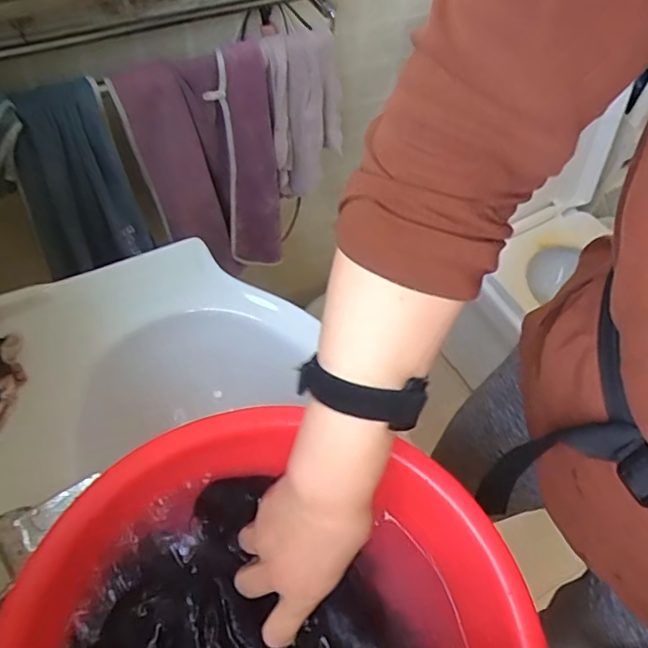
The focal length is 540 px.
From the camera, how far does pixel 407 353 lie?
30.8 centimetres

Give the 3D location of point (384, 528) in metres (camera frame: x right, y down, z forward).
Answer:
(0.049, 0.168, 0.440)

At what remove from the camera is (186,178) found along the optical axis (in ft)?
2.645

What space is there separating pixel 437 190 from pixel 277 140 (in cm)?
59.6

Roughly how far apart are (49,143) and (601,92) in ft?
2.077

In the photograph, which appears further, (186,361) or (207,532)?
(186,361)

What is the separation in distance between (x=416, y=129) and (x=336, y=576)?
0.947ft

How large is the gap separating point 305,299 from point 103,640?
1.034 metres

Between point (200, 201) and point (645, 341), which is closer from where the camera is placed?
point (645, 341)

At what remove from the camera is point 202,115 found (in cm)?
73.3

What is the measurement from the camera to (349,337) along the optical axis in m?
0.305

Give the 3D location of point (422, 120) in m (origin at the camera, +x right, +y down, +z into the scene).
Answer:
(0.045, -0.093, 0.247)

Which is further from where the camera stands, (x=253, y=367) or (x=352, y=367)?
(x=253, y=367)

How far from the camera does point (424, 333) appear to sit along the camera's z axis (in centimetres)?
30.4

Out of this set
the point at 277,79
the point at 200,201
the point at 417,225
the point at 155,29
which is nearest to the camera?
the point at 417,225

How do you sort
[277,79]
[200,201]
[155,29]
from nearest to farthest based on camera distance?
[155,29] → [277,79] → [200,201]

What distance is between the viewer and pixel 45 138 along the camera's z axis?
2.123 feet

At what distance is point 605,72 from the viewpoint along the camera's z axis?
22.1 cm

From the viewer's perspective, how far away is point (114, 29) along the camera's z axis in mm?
649

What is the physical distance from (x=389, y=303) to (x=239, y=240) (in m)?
0.663

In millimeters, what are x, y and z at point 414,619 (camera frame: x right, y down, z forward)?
(69, 227, 412)

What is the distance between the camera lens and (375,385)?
0.311 metres

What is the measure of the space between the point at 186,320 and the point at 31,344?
6.18 inches
